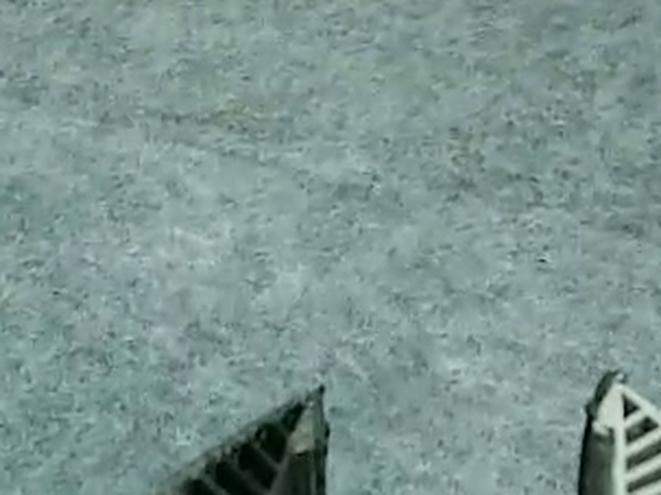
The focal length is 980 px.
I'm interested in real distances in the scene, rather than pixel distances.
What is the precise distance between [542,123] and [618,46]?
2.8 cm

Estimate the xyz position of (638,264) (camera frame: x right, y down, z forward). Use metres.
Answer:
(0.062, 0.003, 0.195)

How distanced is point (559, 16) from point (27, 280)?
134mm

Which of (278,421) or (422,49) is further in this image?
(422,49)

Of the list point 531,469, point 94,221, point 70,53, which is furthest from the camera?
point 70,53

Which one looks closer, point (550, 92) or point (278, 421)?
point (278, 421)

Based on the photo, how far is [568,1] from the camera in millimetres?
233

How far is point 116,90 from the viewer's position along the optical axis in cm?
23.6

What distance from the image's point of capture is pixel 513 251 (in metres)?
0.200

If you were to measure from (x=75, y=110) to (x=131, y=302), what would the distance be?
0.055 metres

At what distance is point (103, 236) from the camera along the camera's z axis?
0.215 m

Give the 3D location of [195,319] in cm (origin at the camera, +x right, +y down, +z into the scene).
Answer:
(-2.7, 1.5, 20.2)

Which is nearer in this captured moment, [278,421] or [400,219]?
[278,421]

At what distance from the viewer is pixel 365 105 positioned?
0.736ft

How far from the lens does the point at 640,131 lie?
211mm

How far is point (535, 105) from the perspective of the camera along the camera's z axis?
21.8 centimetres

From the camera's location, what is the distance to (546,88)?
0.220 meters

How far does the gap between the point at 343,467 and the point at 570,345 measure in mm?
50

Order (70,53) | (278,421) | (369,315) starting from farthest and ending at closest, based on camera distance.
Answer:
(70,53)
(369,315)
(278,421)

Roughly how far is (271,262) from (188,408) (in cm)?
3.5

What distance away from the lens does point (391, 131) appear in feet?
0.721

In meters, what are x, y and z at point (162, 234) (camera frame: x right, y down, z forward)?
(-0.036, -0.003, 0.213)
